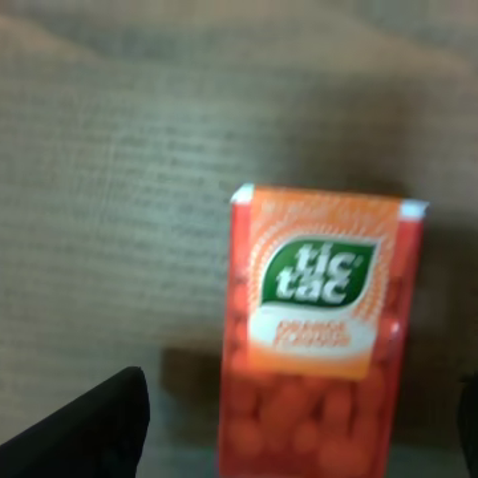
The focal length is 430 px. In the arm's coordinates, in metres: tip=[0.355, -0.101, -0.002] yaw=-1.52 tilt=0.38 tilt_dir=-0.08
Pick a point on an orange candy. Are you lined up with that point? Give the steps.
Orange candy: at (243, 430)
Spot straight below the gripper: (295, 399)
Offset right in the picture ≈ -0.010 m
Offset up in the picture ≈ -0.002 m
Picture right, in the arm's axes = (cos(yaw), sin(yaw)) = (cos(-1.52), sin(-1.52)) = (0.051, -0.999)
Picture up, in the arm's axes = (-sin(yaw), cos(yaw)) = (0.999, 0.051)
Move = offset right · picture right + offset up · picture up = -0.010 · (0.051, -0.999) + (-0.002) · (0.999, 0.051) = (-0.003, 0.010) m
Goal = tip + move = (0.355, -0.101) + (-0.003, 0.010) = (0.352, -0.091) m
Length of the move = √((-0.003)² + 0.010²) = 0.010 m
Lined up (within 0.02 m)? 0.010 < 0.02, so yes
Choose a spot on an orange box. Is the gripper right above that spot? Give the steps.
Orange box: at (323, 244)
Spot straight below the gripper: (295, 399)
Offset right in the picture ≈ 0.005 m
Offset up in the picture ≈ 0.036 m
Picture right, in the arm's axes = (cos(yaw), sin(yaw)) = (cos(-1.52), sin(-1.52)) = (0.051, -0.999)
Picture up, in the arm's axes = (-sin(yaw), cos(yaw)) = (0.999, 0.051)
Move = offset right · picture right + offset up · picture up = 0.005 · (0.051, -0.999) + 0.036 · (0.999, 0.051) = (0.036, -0.003) m
Goal = tip + move = (0.355, -0.101) + (0.036, -0.003) = (0.391, -0.104) m
Length of the move = √(0.036² + (-0.003)²) = 0.036 m
Lined up (within 0.02 m)? 0.036 ≥ 0.02, so no
